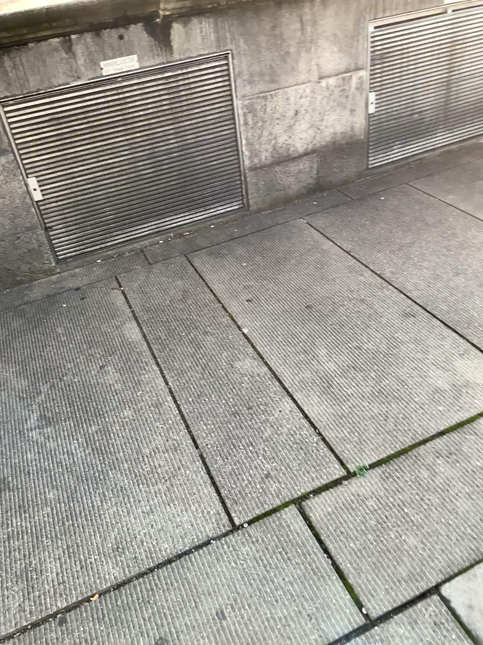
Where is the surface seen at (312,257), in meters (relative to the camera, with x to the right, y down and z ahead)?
(0.38, -0.31, 2.80)

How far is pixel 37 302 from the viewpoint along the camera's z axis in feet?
9.08

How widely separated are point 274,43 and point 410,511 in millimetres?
2378

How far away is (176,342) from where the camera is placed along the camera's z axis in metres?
2.35

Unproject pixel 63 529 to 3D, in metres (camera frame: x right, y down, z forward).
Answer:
(-0.55, 0.66, 1.65)

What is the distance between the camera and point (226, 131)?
116 inches

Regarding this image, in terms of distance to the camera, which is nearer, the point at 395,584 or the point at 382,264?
the point at 395,584

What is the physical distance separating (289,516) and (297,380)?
0.59m

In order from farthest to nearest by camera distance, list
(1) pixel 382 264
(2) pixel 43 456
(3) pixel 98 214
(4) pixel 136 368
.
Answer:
(3) pixel 98 214 > (1) pixel 382 264 > (4) pixel 136 368 > (2) pixel 43 456

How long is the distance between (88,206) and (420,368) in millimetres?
1905

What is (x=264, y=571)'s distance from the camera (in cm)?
147

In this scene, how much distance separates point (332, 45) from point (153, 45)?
1001mm

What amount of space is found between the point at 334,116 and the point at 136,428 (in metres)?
2.19

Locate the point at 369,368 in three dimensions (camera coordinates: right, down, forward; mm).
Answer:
(501, 202, 2059)

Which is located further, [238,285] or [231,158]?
[231,158]

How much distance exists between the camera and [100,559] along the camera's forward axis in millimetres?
1558

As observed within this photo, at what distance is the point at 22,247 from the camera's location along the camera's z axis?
2.84 metres

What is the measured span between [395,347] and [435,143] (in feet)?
6.70

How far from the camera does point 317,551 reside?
149cm

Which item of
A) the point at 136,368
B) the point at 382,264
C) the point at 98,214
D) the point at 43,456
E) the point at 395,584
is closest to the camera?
the point at 395,584

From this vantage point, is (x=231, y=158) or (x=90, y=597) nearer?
(x=90, y=597)

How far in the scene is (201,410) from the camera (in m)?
1.99

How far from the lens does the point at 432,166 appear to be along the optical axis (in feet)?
11.5
